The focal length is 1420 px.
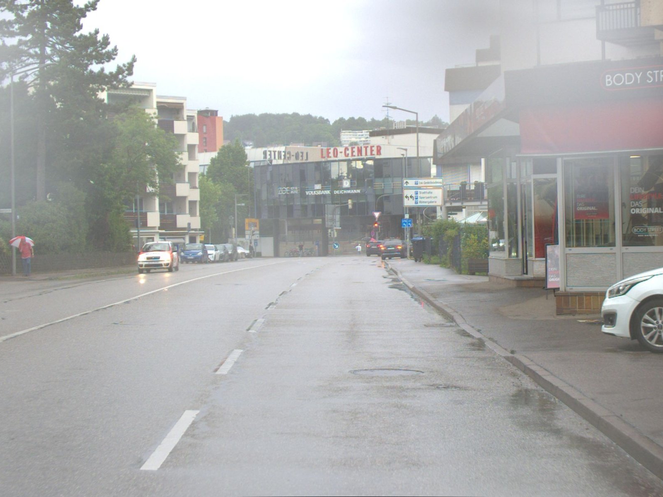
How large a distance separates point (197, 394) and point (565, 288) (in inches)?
552

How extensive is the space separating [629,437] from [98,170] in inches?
2546

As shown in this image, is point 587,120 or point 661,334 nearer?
point 661,334

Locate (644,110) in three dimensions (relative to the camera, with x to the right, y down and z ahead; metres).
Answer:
(4.58, -2.01, 20.73)

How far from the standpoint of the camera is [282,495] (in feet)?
27.0

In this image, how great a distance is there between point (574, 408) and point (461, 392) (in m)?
1.69

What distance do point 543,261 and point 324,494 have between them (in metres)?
23.2

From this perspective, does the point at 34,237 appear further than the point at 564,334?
Yes

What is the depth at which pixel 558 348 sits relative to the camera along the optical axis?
57.3 ft

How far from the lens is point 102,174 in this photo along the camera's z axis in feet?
238

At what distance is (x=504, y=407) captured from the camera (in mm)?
12135

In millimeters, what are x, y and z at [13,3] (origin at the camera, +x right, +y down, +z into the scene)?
(-15439, -11799, 69090)

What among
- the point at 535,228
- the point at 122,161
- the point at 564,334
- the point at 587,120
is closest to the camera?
the point at 564,334

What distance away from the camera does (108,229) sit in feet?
255

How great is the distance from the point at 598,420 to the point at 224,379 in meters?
5.04

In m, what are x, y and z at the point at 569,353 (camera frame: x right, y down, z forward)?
(2.81, 1.24, 16.70)

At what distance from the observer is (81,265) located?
68.3 meters

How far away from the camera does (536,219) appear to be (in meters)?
32.5

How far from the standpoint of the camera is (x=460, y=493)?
8.27 m

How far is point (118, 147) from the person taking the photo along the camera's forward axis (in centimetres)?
7018

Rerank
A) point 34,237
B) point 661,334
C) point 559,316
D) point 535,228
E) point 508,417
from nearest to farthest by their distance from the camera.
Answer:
point 508,417 < point 661,334 < point 559,316 < point 535,228 < point 34,237

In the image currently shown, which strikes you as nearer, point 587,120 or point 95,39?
point 587,120

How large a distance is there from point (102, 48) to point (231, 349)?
5341 cm
